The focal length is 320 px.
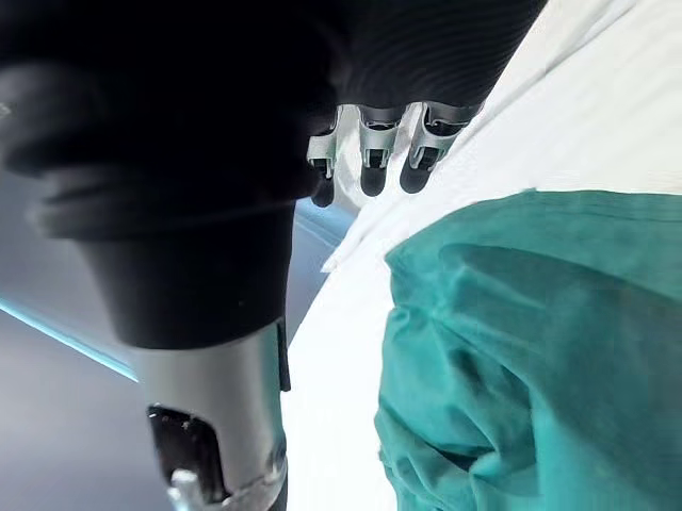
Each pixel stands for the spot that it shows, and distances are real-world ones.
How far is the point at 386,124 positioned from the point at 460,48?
60 mm

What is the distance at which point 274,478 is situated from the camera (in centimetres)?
7.2

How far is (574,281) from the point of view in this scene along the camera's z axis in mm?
139

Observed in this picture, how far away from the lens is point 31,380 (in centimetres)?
119.7

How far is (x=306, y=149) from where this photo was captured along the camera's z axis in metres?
0.060

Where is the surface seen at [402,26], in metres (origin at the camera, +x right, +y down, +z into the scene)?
(0.013, -0.047, 0.062)

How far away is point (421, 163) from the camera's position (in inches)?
5.87

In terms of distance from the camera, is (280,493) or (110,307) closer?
(110,307)

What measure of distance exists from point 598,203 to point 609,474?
0.125 metres

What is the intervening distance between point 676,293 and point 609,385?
47 millimetres

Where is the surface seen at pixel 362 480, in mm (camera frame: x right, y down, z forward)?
(33, 232, 354)

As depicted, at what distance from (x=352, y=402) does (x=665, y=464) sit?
444 mm

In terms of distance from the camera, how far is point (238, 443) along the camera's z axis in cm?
6.4

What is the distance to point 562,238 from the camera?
0.158 m

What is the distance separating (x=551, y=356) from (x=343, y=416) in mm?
440

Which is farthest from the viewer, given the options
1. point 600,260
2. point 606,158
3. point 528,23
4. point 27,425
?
point 27,425

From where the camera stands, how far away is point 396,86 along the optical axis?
0.269 feet

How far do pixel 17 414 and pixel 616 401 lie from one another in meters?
1.727

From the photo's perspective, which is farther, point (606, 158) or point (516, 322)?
point (606, 158)

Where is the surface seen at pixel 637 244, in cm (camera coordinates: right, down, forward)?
(13.2, -1.1, 13.8)

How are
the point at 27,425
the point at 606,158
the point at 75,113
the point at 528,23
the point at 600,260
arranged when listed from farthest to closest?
1. the point at 27,425
2. the point at 606,158
3. the point at 600,260
4. the point at 528,23
5. the point at 75,113

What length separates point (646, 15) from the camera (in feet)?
0.968

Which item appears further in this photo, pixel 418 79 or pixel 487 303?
pixel 487 303
